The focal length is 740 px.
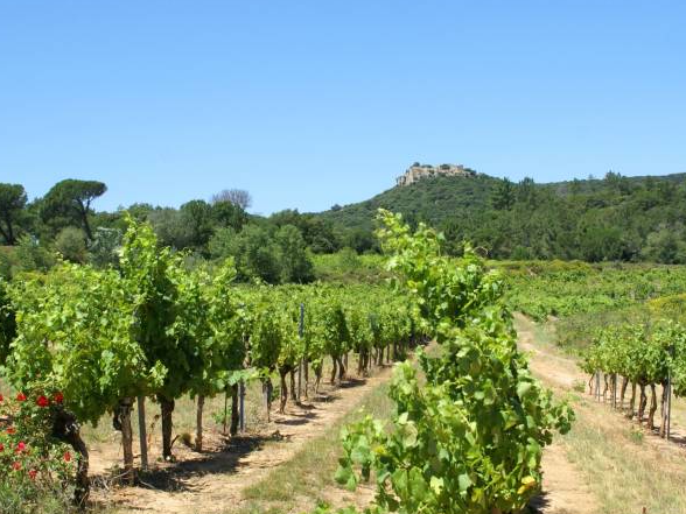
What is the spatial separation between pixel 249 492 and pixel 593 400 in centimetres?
1836

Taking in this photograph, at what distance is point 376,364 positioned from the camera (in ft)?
111

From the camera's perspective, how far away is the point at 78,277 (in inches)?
400

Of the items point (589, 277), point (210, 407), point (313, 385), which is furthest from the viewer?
point (589, 277)

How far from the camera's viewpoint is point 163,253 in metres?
10.6

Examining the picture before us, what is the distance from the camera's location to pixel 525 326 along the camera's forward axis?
50453 millimetres

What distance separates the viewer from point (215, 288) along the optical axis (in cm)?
1206

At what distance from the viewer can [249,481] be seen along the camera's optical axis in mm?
10477

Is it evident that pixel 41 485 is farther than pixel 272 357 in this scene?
No

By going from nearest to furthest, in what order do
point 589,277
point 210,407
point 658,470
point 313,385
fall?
1. point 658,470
2. point 210,407
3. point 313,385
4. point 589,277

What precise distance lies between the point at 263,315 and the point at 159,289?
575 cm

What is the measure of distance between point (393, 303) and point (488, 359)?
28634 mm

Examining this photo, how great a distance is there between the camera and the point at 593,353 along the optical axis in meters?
23.6

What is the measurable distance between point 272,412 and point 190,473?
275 inches

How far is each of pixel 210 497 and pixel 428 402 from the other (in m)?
5.26

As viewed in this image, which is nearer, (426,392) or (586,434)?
(426,392)

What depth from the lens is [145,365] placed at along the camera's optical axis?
1037 centimetres

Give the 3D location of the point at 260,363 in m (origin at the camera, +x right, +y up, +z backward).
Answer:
(-1.85, -2.39, -16.67)

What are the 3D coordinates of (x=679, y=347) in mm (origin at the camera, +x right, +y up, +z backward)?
(7890, -2135, -17328)

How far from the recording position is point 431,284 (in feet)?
22.3

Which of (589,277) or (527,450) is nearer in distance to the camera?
(527,450)

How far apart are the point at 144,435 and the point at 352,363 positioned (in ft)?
80.7

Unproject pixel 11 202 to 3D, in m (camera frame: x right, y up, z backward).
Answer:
(-34.54, 5.70, -76.99)
